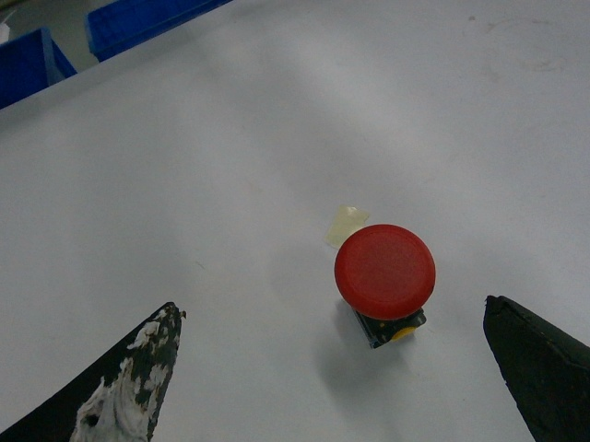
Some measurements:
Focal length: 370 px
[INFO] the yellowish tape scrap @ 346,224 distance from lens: 0.234 m
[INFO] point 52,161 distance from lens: 0.299 m
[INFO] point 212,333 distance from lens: 0.213 m
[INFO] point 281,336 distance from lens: 0.206 m
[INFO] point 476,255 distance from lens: 0.212 m
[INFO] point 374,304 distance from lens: 0.136 m
